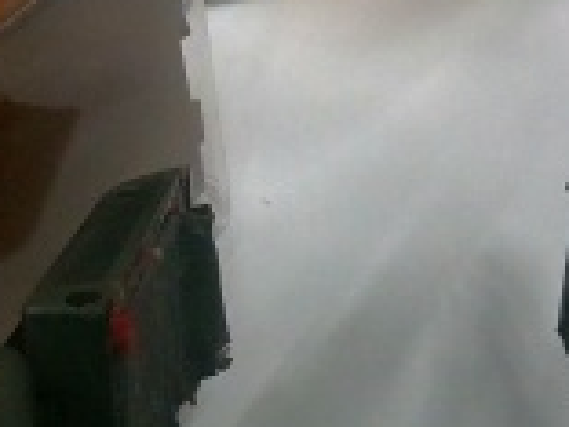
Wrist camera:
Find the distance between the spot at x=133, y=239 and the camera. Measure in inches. Approximately 3.0 inches.
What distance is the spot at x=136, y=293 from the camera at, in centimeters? I'd estimate 6.9 centimeters.
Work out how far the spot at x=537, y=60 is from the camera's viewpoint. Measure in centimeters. Depth: 17.0 centimeters.
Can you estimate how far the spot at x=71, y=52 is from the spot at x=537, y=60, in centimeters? I'd say 11.0 centimeters.
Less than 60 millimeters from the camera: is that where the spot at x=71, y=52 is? No
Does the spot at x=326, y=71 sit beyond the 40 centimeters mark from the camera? No
